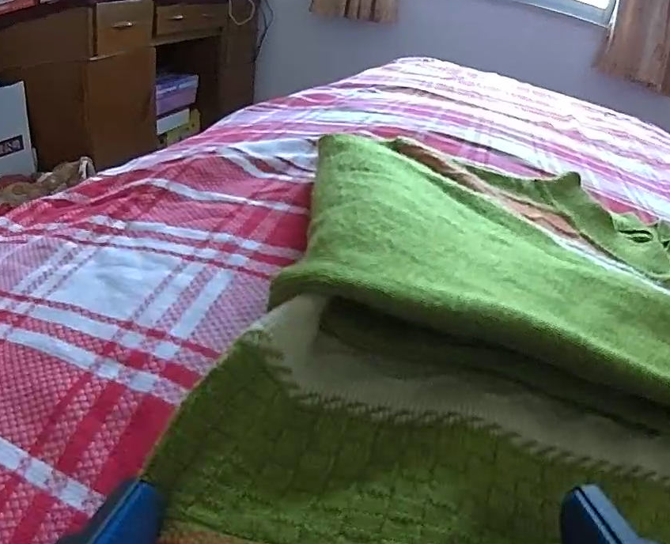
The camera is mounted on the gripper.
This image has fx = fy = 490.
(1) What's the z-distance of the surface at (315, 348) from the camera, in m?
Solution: Roughly 0.134m.
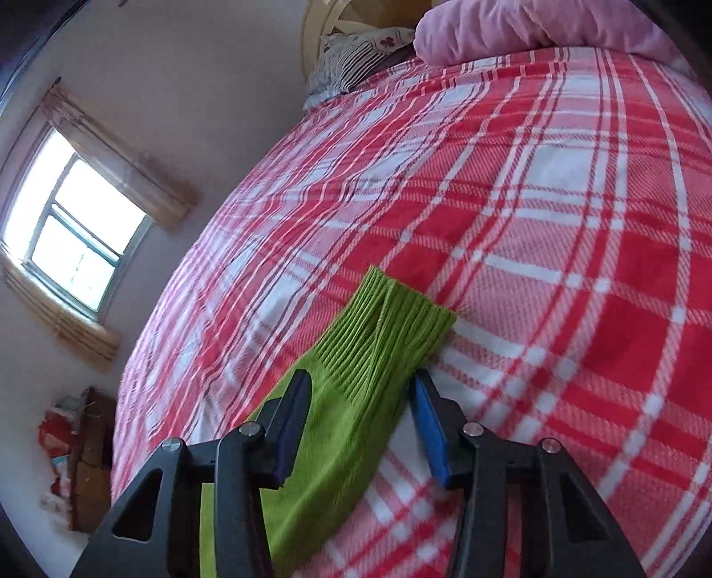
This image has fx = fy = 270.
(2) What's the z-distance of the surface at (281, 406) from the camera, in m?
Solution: Roughly 0.089m.
